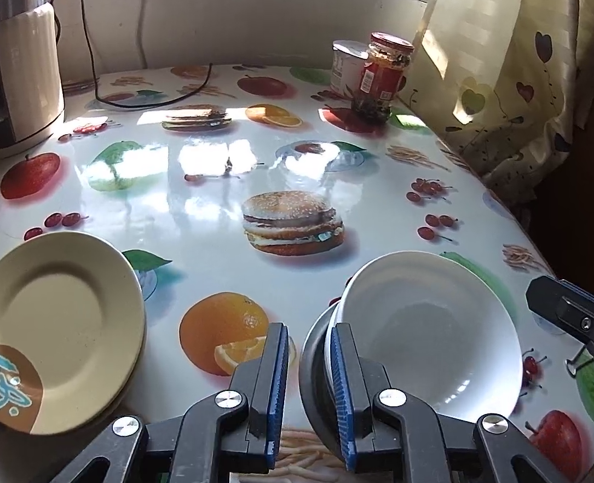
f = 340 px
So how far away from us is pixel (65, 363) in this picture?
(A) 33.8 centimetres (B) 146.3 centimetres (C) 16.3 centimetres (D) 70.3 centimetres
C

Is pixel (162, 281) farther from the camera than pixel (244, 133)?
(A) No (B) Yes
A

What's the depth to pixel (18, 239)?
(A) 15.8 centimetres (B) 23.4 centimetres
B

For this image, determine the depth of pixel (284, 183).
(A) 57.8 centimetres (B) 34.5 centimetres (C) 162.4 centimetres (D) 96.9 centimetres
B

